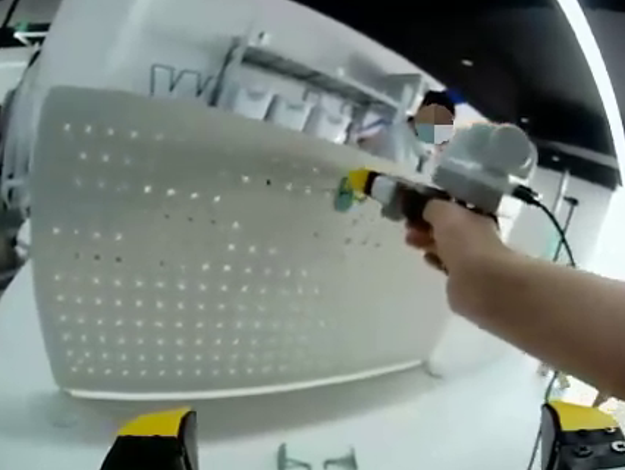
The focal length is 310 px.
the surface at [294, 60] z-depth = 82.9 inches
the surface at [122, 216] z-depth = 11.1 inches
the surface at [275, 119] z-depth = 86.1 inches
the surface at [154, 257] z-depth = 12.2 inches
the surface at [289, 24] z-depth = 95.3 inches
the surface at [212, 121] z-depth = 11.5 inches
